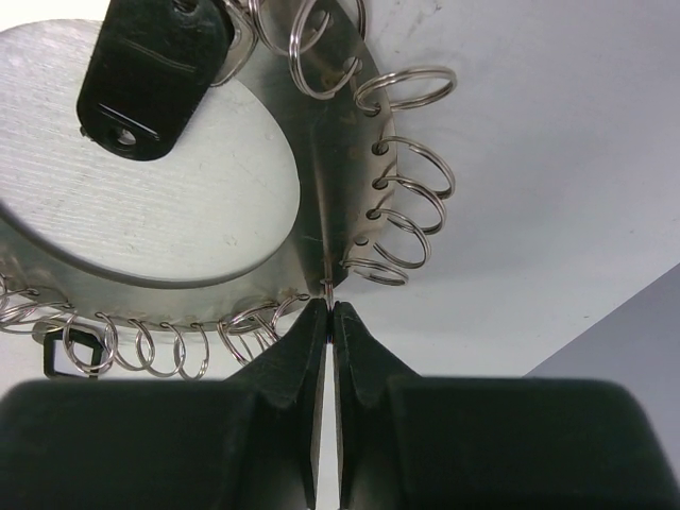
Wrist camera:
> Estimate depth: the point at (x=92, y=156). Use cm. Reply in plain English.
The point at (x=92, y=156) is at a depth of 10.7 cm.
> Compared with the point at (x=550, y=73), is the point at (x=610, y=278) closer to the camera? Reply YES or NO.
NO
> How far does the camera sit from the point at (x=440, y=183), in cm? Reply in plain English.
Looking through the camera, the point at (x=440, y=183) is about 12.1 cm away.
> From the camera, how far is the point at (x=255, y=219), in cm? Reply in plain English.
Relative to the camera, the point at (x=255, y=219) sits at a depth of 12.5 cm.
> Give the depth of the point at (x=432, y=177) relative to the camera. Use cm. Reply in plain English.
From the lens, the point at (x=432, y=177) is about 11.9 cm away.
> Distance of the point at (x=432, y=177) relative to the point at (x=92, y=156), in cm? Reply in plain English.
Measured point to point, the point at (x=92, y=156) and the point at (x=432, y=177) are 9.1 cm apart.
